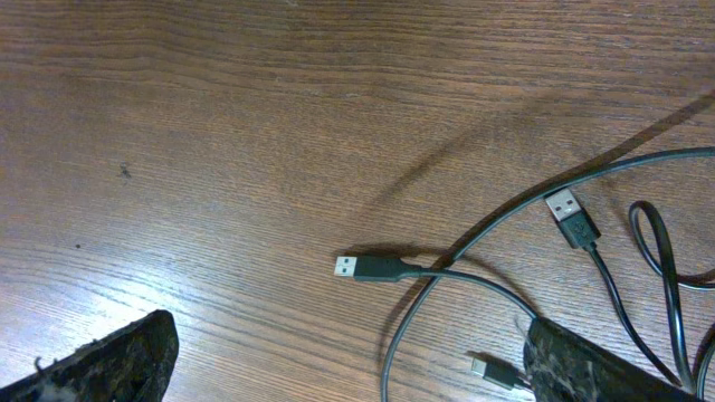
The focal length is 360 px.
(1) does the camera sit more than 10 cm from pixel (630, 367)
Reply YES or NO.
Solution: NO.
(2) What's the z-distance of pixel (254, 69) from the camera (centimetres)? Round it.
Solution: 22 cm.
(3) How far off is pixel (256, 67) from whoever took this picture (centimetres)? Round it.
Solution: 22 cm.
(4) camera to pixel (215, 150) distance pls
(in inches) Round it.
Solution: 9 in.
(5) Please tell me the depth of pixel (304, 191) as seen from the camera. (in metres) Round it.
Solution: 0.22 m.
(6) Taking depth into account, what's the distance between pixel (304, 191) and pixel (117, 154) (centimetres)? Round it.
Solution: 14 cm.
